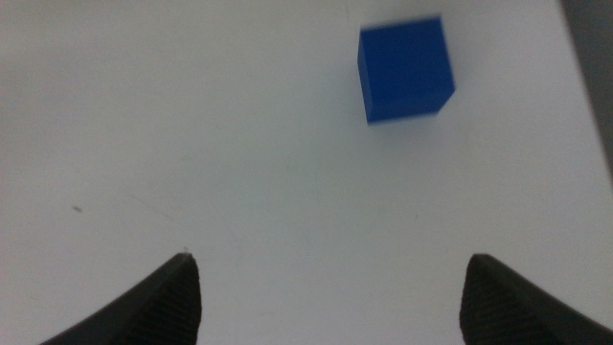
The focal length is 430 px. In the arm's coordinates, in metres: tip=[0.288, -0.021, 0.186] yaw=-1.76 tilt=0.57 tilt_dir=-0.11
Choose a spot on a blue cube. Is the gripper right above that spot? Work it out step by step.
Blue cube: pixel (403, 58)
Where the gripper would land: (329, 279)
Offset right in the image: about 0.046 m
Offset up in the image: about 0.129 m
Image right, in the arm's axes = (cos(yaw), sin(yaw)) = (cos(-1.76), sin(-1.76)) = (-0.188, -0.982)
Image up, in the arm's axes = (-sin(yaw), cos(yaw)) = (0.982, -0.188)
Move = offset right * image right + offset up * image up = 0.046 * (-0.188, -0.982) + 0.129 * (0.982, -0.188) = (0.118, -0.069) m
Goal = tip + move = (0.288, -0.021) + (0.118, -0.069) = (0.406, -0.090) m
Length of the move = sqrt(0.118^2 + (-0.069)^2) = 0.137 m
Lined up (within 0.02 m)? 0.137 >= 0.02, so no
